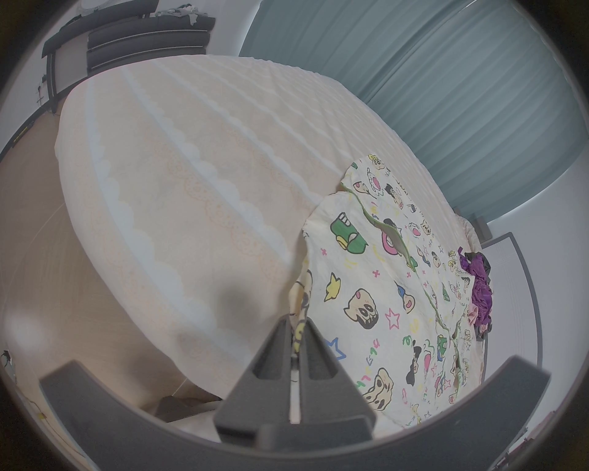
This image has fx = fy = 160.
Quick one: depth of pixel 159,254? Reply in plain English.
Along the camera's viewing axis, pixel 159,254 is 0.084 metres out.
Can you tell how far pixel 271,255 is from the camera? Reply in plain English.
From the viewpoint of this photo, pixel 271,255 is 0.121 metres away.
hey which is further back, pixel 209,189 or pixel 434,199
Reply in plain English.
Out of pixel 209,189 and pixel 434,199, the one further from the camera is pixel 434,199.
Which lies at a shorter distance from the camera: pixel 154,285 or pixel 358,119? Reply in plain English.
Checking pixel 154,285 against pixel 358,119, the one with less depth is pixel 154,285.
How much distance lies between pixel 271,255 and pixel 209,189, point to point? Reply in plain English.
A straight line from pixel 271,255 to pixel 209,189 would be 0.074 metres long.
what is distance of pixel 335,247 to the camera
Reply in plain English.
Relative to the camera, pixel 335,247 sits at a depth of 0.138 metres.
